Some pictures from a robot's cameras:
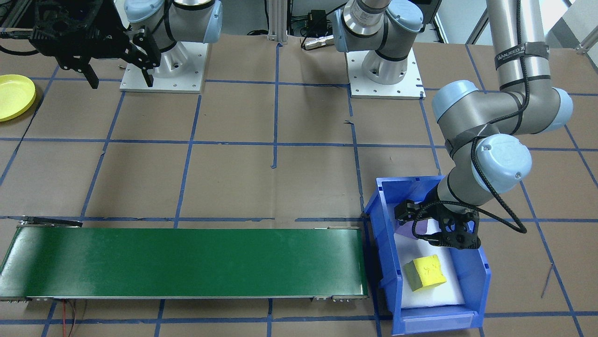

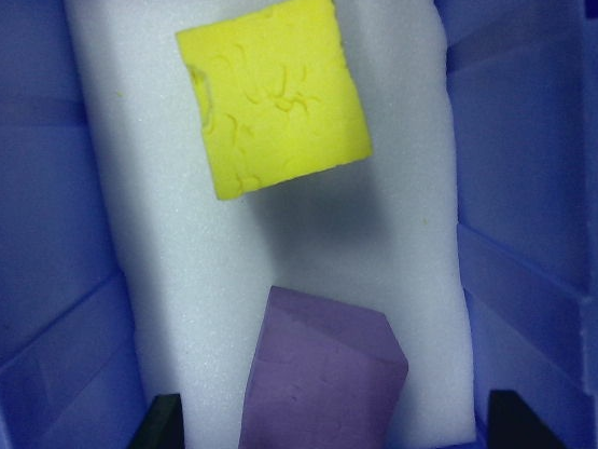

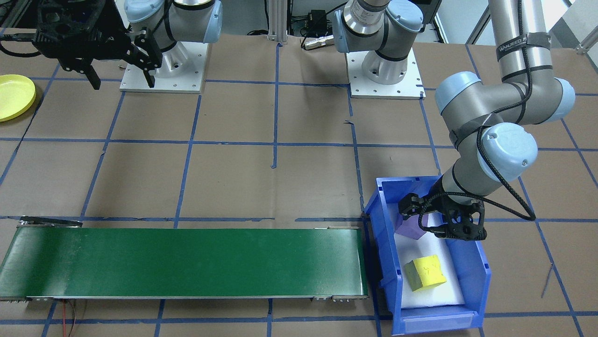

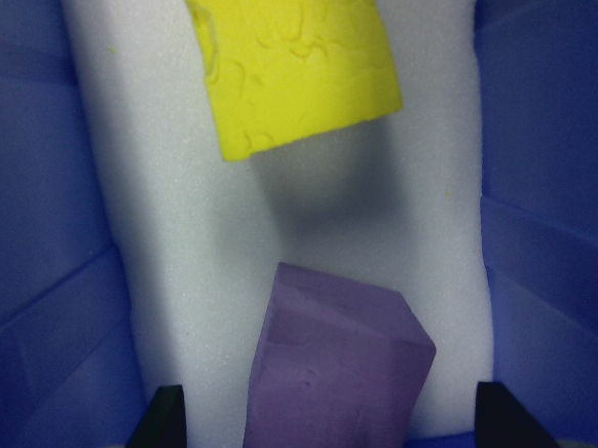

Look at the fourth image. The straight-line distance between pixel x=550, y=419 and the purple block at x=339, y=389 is 8.6 centimetres.
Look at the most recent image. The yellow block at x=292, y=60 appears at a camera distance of 14.5 centimetres.
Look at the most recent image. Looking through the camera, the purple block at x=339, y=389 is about 17.2 centimetres away.
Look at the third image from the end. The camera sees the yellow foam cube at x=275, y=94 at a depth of 17.3 centimetres.
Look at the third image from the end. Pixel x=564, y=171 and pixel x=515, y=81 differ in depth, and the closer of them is pixel x=564, y=171.
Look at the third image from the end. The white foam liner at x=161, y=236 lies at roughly 24.3 centimetres from the camera.
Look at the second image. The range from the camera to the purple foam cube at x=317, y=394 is 19.8 centimetres.
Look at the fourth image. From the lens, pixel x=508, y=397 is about 12.9 centimetres away.
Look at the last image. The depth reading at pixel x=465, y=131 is 21.1 centimetres.
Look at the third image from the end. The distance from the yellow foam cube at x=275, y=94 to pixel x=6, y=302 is 11.4 centimetres.
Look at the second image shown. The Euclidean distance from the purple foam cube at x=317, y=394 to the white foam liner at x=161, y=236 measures 10.7 centimetres.
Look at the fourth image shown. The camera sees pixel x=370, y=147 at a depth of 21.2 centimetres.
